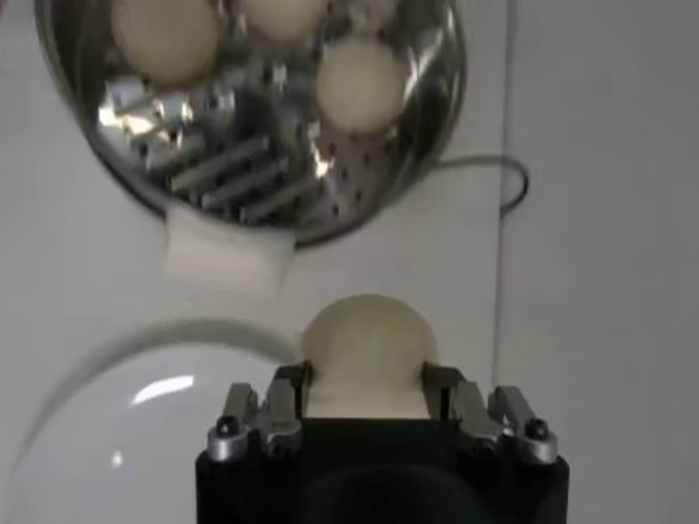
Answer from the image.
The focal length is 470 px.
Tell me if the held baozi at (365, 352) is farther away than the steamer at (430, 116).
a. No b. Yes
a
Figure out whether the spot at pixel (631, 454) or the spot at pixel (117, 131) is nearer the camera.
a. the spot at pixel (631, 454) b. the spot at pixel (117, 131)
b
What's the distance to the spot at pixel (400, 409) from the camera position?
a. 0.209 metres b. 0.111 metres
a
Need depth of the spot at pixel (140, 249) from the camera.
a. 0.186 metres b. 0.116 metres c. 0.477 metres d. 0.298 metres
c
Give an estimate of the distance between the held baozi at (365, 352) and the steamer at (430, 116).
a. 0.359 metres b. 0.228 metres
b
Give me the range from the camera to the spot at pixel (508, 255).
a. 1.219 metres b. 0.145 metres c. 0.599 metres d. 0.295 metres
c
